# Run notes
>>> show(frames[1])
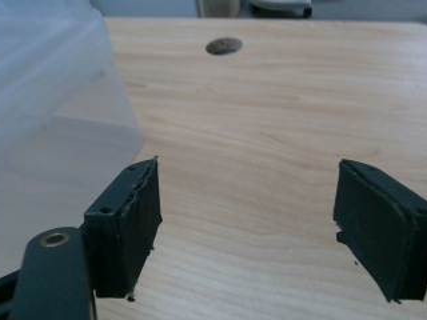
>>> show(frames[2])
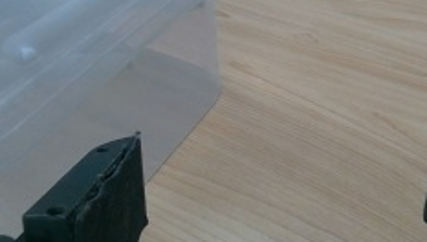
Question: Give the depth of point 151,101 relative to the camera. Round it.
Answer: I'd estimate 9 inches.

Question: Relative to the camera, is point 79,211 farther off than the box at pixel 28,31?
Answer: No

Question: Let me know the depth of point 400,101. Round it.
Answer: I'd say 11 inches.

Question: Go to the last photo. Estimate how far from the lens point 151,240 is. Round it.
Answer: It's roughly 9 inches from the lens.

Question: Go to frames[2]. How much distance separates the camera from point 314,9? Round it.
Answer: It's roughly 14 inches from the lens.

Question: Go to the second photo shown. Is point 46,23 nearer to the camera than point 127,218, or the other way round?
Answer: The closer one is point 127,218.

